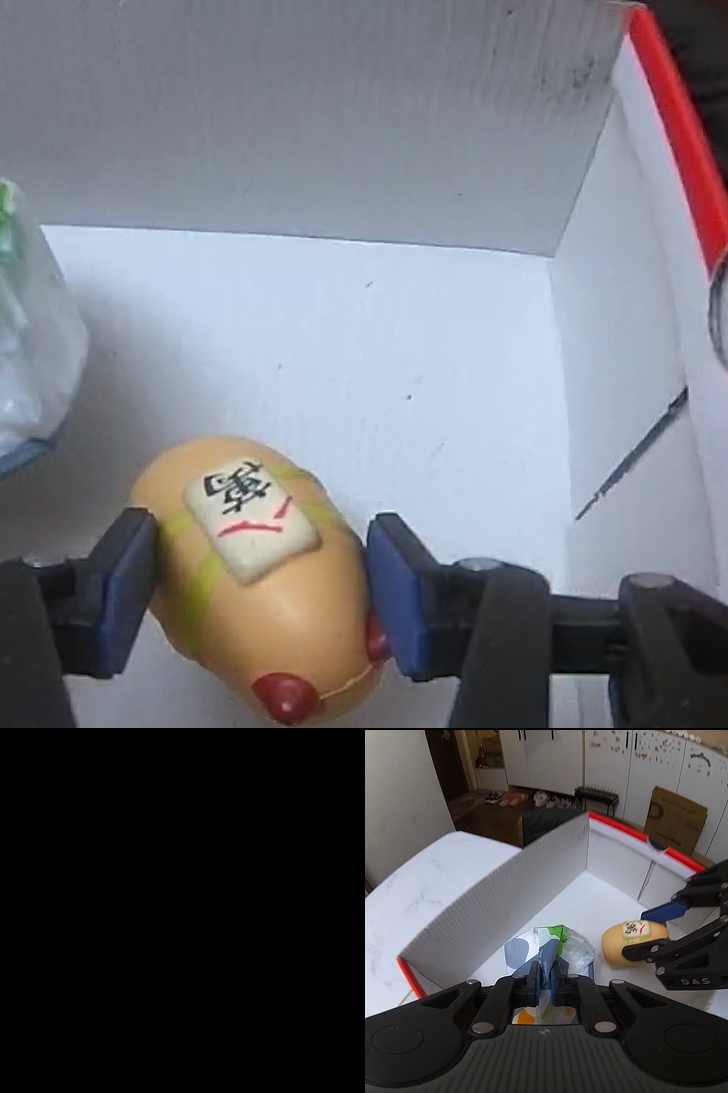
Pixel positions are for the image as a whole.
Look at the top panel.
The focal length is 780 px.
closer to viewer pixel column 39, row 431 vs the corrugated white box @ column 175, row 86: pixel column 39, row 431
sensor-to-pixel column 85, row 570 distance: 107 millimetres
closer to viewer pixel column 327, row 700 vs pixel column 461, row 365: pixel column 327, row 700
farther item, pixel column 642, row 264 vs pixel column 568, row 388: pixel column 568, row 388
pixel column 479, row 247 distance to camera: 274 millimetres
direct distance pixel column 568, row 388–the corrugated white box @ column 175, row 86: 152 millimetres
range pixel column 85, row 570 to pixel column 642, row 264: 149 millimetres
